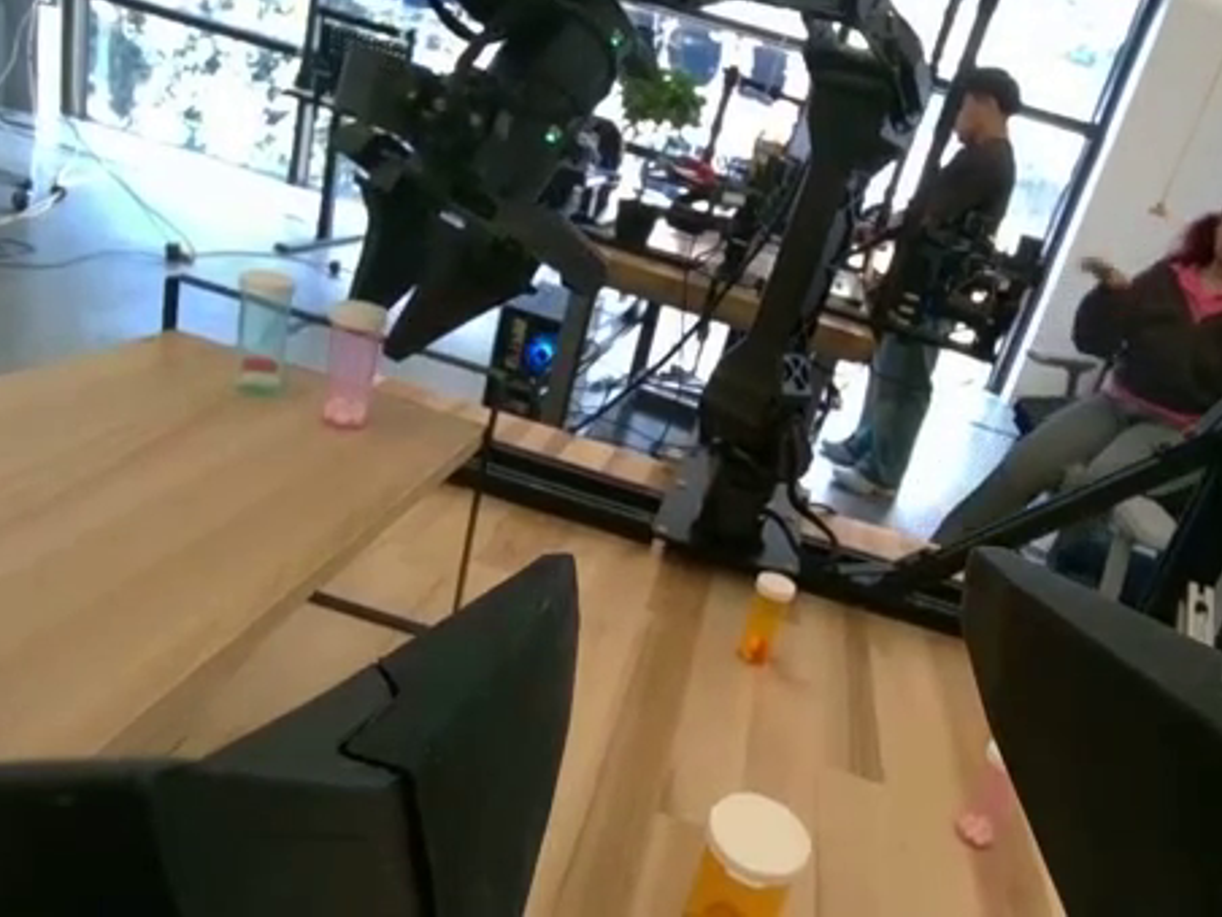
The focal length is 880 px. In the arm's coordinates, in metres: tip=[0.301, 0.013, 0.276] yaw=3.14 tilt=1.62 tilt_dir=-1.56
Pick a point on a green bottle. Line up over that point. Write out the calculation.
Green bottle: pixel (263, 323)
Going straight down, the gripper lands: below the image
Error right in the image ≈ -0.218 m
Error up in the image ≈ 0.350 m
Image right, in the arm's axes = (cos(yaw), sin(yaw)) = (cos(3.14), sin(3.14)) = (-1.000, 0.002)
Image up, in the arm's axes = (-sin(yaw), cos(yaw)) = (-0.002, -1.000)
Move = error right × image right + error up × image up = -0.218 × (-1.000, 0.002) + 0.350 × (-0.002, -1.000) = (0.217, -0.350) m
New position = tip + move = (0.301, 0.013) + (0.217, -0.350) = (0.518, -0.337) m
Length of the move = √(0.217² + (-0.350)²) = 0.412 m
Lined up before the move (within 0.02 m)? 0.412 ≥ 0.02, so no
